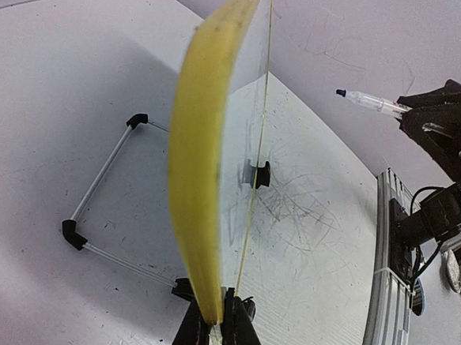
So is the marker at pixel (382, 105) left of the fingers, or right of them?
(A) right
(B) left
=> (A) right
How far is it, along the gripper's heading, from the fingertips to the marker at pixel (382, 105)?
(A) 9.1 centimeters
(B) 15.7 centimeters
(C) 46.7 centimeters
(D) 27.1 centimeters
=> (A) 9.1 centimeters
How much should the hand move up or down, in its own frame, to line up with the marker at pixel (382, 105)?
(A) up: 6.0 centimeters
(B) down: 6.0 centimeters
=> (A) up: 6.0 centimeters
